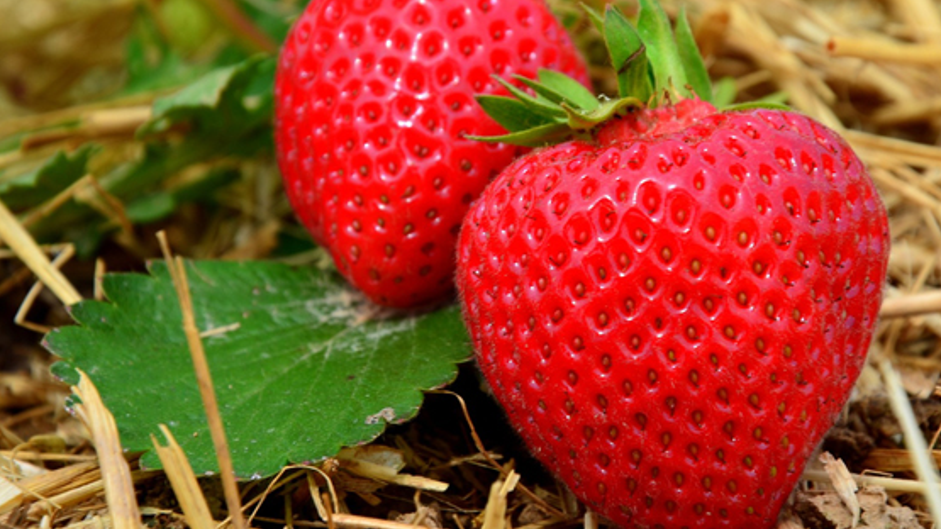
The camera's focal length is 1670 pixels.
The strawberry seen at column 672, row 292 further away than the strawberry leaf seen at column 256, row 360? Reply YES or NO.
NO
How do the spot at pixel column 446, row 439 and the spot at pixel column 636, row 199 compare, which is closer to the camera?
the spot at pixel column 636, row 199
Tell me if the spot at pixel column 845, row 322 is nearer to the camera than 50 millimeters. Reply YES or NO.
NO
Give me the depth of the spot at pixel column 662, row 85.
140 millimeters
